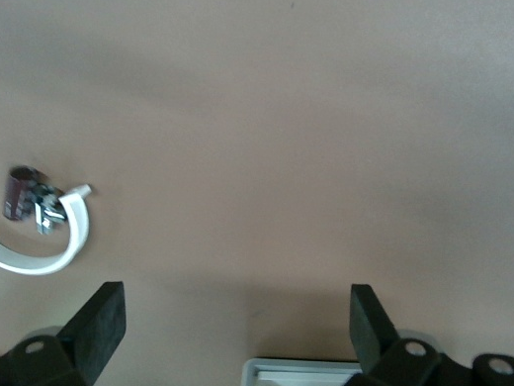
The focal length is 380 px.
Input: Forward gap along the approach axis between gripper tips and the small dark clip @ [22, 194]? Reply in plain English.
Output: Looks like 27.4 cm.
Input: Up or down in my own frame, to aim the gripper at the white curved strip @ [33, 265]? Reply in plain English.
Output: To aim directly at the white curved strip @ [33, 265], the end effector must shift, in its own frame, down.
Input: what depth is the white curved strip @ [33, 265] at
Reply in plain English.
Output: The camera is 49.0 cm from the white curved strip @ [33, 265].
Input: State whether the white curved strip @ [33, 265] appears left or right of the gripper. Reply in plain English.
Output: Should be left.
